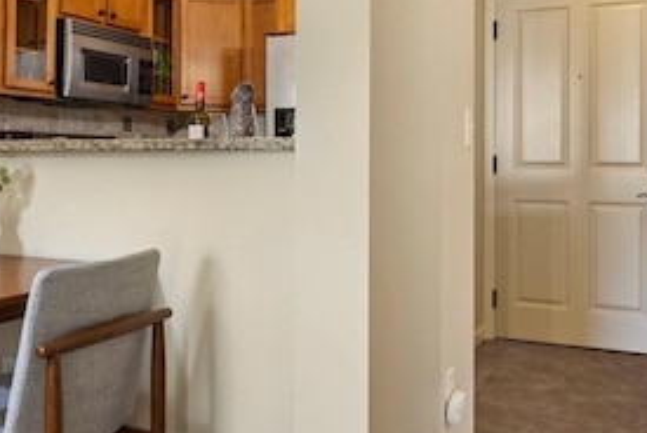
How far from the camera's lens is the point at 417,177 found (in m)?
2.12

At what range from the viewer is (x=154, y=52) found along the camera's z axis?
477 cm

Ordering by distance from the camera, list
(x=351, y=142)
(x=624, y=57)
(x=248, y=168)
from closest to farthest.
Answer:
1. (x=351, y=142)
2. (x=248, y=168)
3. (x=624, y=57)

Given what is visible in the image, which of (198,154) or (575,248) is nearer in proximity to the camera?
(198,154)

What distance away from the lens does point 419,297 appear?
2.17 metres

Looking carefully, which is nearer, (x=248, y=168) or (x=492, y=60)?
(x=248, y=168)

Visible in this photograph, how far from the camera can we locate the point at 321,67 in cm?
173

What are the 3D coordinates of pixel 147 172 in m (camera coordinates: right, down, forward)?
(-0.49, -0.12, 2.17)

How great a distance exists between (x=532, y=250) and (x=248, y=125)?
6.53ft

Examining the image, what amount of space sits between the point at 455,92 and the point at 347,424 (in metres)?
1.17

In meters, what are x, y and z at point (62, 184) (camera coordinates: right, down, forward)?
(-0.78, -0.09, 2.31)

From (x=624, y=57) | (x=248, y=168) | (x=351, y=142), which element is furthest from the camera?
(x=624, y=57)

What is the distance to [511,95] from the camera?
4846 millimetres

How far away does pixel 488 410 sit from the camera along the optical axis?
3.56 meters

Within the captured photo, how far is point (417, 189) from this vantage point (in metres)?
2.12

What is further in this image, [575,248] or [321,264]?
[575,248]

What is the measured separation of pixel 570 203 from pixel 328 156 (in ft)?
10.9

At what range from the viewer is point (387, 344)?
6.20 ft

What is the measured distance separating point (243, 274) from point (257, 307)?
0.09m

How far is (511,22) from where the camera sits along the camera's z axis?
4800mm

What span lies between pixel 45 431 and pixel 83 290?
0.29 m

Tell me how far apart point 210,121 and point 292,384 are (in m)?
3.45

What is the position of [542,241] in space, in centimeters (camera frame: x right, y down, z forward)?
(125, 13, 485)
